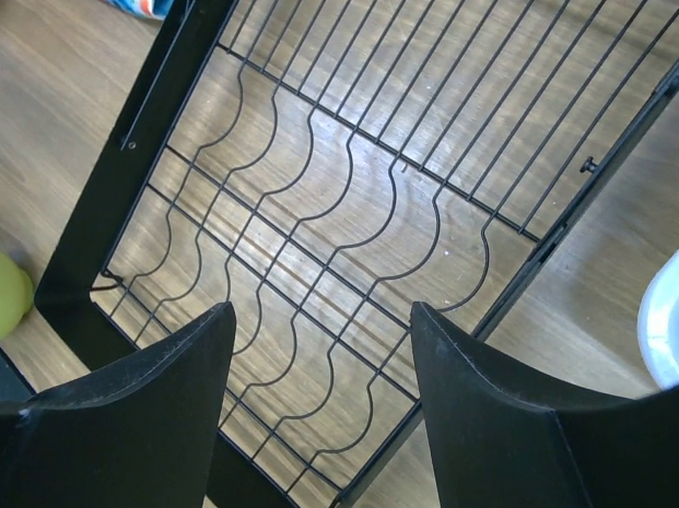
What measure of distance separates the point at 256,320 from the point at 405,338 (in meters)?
0.123

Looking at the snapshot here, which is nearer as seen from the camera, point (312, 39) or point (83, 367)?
point (312, 39)

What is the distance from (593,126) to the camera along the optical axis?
0.254 m

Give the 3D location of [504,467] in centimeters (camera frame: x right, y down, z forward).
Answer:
(2.6, 3.3, 6.6)

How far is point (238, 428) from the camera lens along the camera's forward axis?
1.167 feet

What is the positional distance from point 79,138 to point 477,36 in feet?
1.236

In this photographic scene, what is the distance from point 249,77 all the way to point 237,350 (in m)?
0.223

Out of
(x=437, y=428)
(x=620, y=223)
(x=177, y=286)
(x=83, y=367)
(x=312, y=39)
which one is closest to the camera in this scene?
(x=437, y=428)

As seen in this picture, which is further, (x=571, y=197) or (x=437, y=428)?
(x=571, y=197)

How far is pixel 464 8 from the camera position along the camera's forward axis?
282mm

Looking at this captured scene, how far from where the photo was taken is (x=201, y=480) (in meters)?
0.112

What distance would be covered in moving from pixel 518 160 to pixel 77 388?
0.266 metres

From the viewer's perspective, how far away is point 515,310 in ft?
0.899

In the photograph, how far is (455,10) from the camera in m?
0.282

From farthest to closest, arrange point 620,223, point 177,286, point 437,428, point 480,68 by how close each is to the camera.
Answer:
point 177,286
point 480,68
point 620,223
point 437,428

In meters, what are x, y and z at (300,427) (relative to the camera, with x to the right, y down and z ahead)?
(-0.031, 0.136, 0.335)

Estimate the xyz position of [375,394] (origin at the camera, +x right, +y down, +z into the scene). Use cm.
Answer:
(2.6, 10.2, 31.1)

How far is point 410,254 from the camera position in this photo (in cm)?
29.9

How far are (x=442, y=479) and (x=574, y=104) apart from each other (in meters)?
0.241

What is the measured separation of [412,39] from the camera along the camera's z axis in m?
0.295

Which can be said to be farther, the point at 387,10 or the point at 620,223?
the point at 387,10

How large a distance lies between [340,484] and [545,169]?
26.6 cm

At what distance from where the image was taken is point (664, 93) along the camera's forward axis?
202 mm
